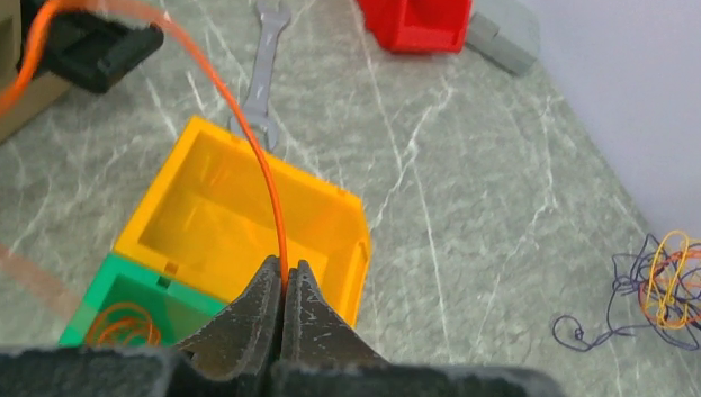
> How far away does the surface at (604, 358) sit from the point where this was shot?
From the lens, the surface at (604, 358) is about 54.1 centimeters away.
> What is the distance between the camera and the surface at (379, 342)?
From where the picture was taken, the surface at (379, 342) is about 41.4 centimeters away.
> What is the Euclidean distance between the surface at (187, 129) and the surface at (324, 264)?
The distance separating the surface at (187, 129) and the surface at (324, 264) is roughly 16.6 centimeters.
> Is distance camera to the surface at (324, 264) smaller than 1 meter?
yes
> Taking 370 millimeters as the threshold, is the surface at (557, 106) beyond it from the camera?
yes
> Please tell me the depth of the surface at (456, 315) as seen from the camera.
The surface at (456, 315) appears at a camera distance of 47.0 centimeters.
